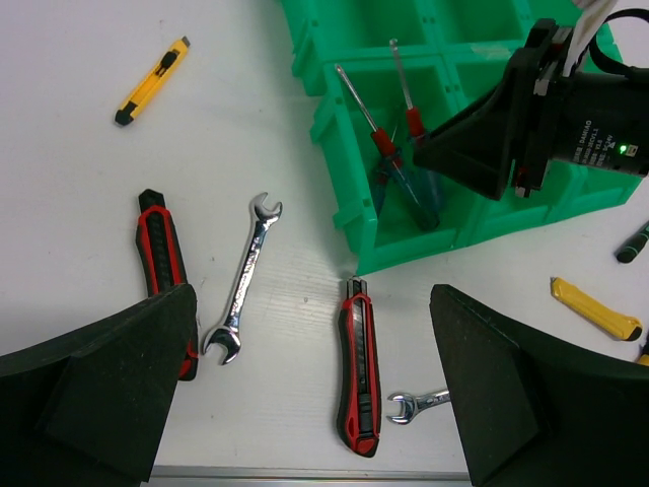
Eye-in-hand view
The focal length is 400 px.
Input: By how much, and which way, is the wrench at (224, 335) off to the side of the gripper?
Output: 8.1 cm to the left
Input: Along the direction of approach, how far does the wrench at (224, 335) lie ahead of the tips?
Output: Roughly 7.5 cm
